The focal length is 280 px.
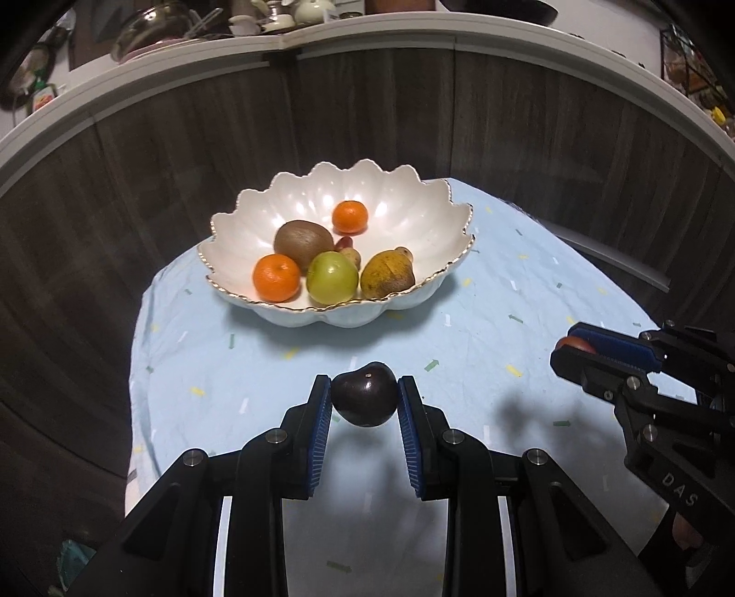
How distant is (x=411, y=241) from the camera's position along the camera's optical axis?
0.325m

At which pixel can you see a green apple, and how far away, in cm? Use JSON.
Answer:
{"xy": [332, 278], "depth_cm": 23.5}

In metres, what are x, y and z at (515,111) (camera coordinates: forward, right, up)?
(0.344, 0.262, 0.348)

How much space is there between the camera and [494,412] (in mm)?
189

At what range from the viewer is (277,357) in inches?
9.21

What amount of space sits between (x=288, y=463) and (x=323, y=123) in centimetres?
66.0

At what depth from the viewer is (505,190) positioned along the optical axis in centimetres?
46.4

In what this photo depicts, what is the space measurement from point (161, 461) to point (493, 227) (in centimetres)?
46.3

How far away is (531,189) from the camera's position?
43.3 cm

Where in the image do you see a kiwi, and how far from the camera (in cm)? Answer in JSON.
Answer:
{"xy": [303, 239], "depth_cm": 26.5}

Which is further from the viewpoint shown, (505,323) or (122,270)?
(122,270)

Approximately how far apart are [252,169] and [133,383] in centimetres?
49.5

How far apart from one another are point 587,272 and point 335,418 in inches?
13.70

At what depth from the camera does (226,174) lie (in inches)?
18.30

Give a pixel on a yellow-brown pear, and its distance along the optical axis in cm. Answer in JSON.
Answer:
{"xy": [387, 274], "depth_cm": 22.4}

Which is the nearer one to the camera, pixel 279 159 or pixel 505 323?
pixel 505 323

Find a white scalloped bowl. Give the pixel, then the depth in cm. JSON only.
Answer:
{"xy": [404, 198], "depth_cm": 34.6}

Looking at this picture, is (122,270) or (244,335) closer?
(244,335)

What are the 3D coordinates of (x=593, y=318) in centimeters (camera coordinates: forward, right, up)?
(23.5, 25.2, -0.6)

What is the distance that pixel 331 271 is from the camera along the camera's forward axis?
9.25 inches

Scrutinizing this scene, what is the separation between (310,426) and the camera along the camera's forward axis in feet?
0.282

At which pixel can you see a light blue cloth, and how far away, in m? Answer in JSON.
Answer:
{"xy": [257, 368], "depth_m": 0.226}

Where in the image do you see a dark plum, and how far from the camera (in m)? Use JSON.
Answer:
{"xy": [365, 401], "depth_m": 0.110}
